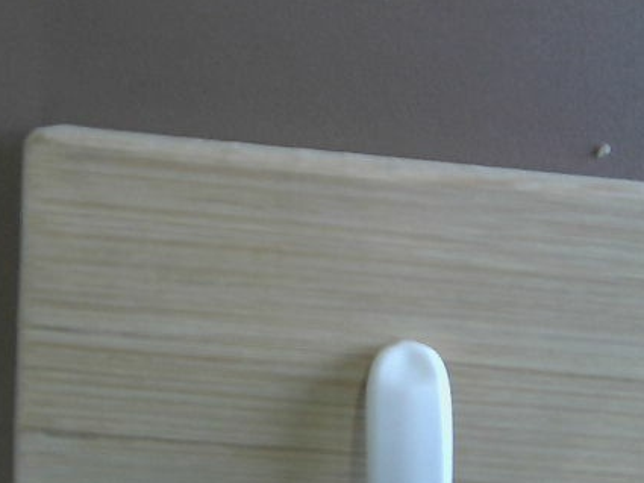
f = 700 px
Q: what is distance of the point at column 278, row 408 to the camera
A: About 153 millimetres.
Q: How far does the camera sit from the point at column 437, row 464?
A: About 141 millimetres.
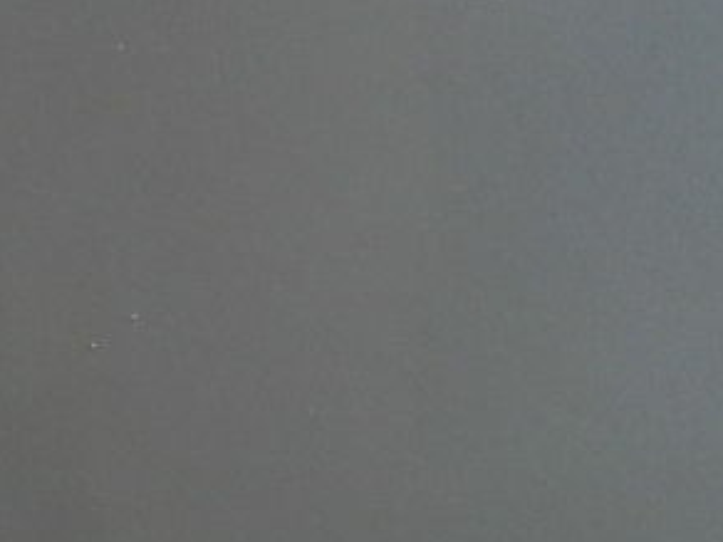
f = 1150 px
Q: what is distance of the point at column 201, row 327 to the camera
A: About 245 millimetres.
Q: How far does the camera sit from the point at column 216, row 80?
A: About 250 millimetres.
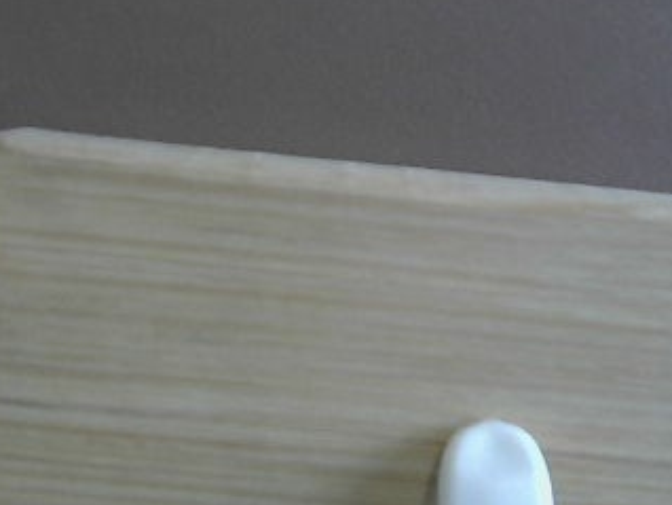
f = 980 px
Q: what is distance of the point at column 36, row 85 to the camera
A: About 164 millimetres.
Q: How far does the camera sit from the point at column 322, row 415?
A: About 154 millimetres.
